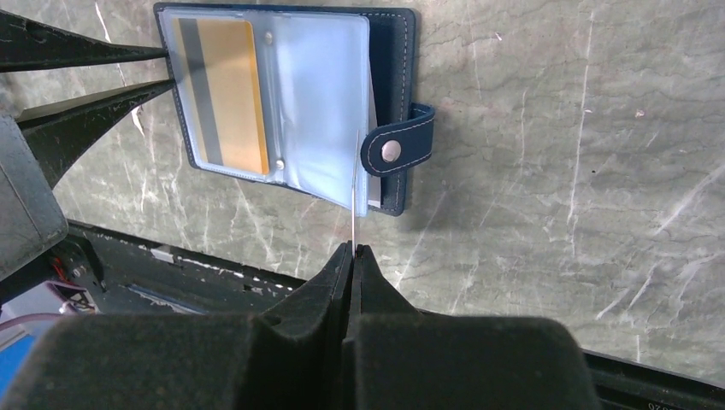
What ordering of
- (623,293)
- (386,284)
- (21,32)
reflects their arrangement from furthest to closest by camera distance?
(623,293) > (21,32) > (386,284)

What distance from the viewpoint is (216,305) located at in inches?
13.56

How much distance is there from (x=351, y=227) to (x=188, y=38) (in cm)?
14.2

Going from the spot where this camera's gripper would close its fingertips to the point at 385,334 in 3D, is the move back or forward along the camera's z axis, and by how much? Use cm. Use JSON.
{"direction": "back", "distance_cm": 11.7}

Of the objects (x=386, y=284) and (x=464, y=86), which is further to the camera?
(x=464, y=86)

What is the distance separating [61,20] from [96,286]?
293 millimetres

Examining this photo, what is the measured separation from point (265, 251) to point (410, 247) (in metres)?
0.118

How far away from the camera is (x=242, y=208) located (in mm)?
268

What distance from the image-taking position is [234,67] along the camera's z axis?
0.658ft

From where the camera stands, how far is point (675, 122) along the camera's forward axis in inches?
5.53

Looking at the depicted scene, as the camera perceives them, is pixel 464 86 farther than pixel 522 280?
No

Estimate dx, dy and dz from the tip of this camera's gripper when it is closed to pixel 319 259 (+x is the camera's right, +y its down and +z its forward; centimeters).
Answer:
(-2.9, 2.0, 10.9)

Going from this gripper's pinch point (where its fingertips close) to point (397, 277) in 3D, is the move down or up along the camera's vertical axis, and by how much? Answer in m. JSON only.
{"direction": "down", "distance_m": 0.028}

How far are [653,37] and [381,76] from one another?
0.346 feet

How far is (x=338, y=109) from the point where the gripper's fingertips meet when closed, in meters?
0.074

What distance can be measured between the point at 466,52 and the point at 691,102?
86 millimetres

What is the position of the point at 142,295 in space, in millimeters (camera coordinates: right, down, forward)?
(-238, 97, 386)

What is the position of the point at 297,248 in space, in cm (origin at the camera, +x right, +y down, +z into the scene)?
(-5.0, 3.2, 26.2)

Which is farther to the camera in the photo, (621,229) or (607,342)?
(607,342)

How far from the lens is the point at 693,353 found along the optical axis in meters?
0.179

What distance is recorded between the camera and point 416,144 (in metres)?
0.158

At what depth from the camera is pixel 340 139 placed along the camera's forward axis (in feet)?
0.623

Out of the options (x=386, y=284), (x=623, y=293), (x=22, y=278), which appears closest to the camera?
(x=386, y=284)

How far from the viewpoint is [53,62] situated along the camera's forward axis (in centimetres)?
15.3

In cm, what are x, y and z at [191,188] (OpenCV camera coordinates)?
(-13.5, -1.1, 28.1)

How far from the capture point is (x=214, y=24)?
19.4 cm

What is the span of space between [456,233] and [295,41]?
0.424ft
